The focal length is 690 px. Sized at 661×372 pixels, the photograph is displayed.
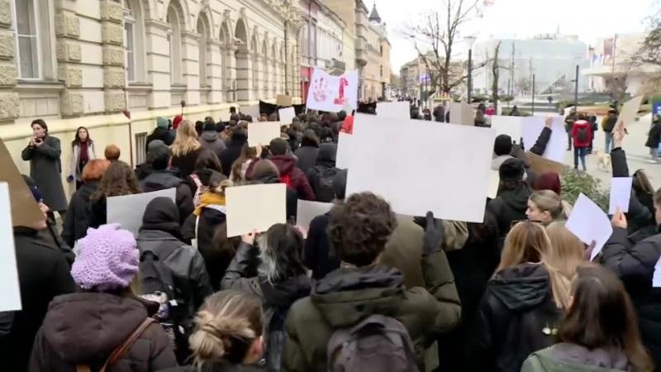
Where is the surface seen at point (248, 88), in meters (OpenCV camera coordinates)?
(-3.61, -4.26, 30.22)

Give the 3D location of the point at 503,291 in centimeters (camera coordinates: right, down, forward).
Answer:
(82, 50, 328)

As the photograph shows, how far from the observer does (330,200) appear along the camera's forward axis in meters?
6.92

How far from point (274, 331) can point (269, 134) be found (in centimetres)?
642

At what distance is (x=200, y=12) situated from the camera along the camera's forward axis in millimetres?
22703

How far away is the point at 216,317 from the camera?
2.47 metres

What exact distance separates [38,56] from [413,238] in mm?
10606

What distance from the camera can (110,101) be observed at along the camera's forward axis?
14.3 meters

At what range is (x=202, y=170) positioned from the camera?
20.4ft

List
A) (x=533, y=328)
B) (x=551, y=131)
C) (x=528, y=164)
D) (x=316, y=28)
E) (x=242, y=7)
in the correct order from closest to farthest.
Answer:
(x=533, y=328)
(x=528, y=164)
(x=551, y=131)
(x=242, y=7)
(x=316, y=28)

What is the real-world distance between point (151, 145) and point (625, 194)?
14.0ft

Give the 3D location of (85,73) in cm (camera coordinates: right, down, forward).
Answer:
(-475, -219, 1335)

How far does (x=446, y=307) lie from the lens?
297 cm

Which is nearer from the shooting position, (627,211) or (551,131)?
(627,211)

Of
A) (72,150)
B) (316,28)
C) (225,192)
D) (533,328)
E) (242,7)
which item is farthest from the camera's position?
(316,28)

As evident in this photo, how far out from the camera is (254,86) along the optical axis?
31812mm

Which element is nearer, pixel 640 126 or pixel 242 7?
pixel 242 7

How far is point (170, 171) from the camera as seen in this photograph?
6441 mm

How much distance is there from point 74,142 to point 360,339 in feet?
31.6

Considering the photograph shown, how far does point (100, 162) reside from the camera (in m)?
5.74

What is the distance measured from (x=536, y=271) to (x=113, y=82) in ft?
41.7

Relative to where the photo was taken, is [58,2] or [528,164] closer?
[528,164]

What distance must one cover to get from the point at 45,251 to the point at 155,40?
48.7 ft
